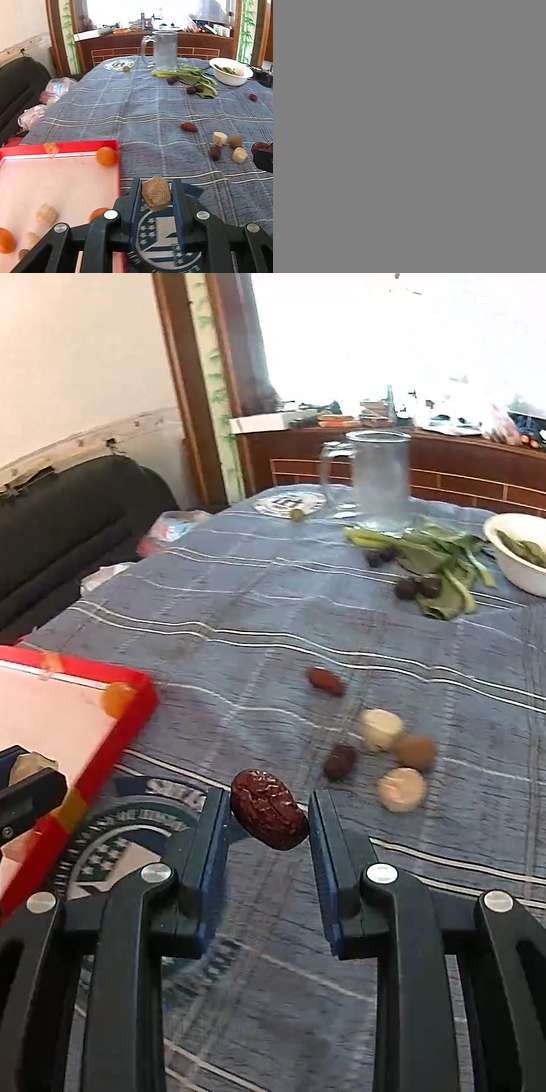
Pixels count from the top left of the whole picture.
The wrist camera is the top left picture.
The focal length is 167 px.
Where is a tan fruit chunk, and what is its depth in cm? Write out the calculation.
Location: (157, 193)
Edges: (149, 178), (164, 208)
Apparent span = √((164 - 149)² + (208 - 178)²) = 34 px
Actual span ≈ 2.3 cm
Distance = focal length × actual span / apparent span = 167 × 2.3 / 34 = 11.3 cm
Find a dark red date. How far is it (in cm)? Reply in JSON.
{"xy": [260, 146], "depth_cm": 12.8}
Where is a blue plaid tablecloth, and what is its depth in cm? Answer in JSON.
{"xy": [157, 115], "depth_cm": 34.2}
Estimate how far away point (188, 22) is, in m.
0.920
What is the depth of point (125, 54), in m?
1.074
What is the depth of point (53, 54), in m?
1.130
